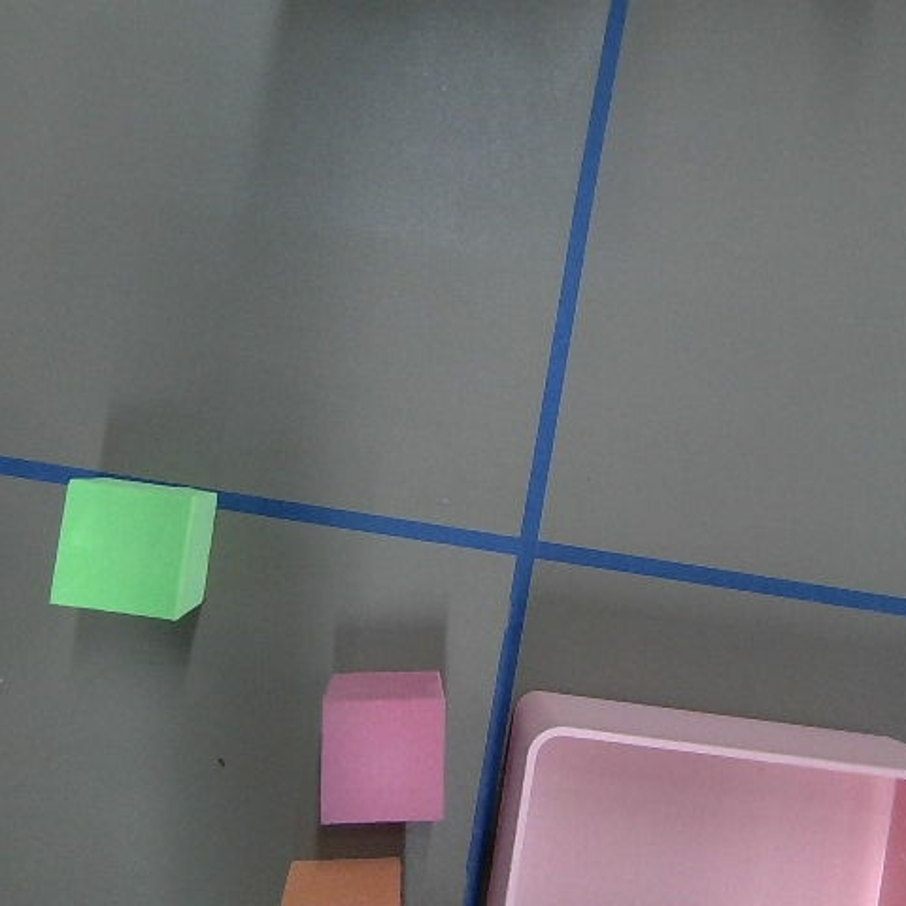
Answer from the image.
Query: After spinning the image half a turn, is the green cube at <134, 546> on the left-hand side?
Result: No.
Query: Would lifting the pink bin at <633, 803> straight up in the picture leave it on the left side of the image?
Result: No.
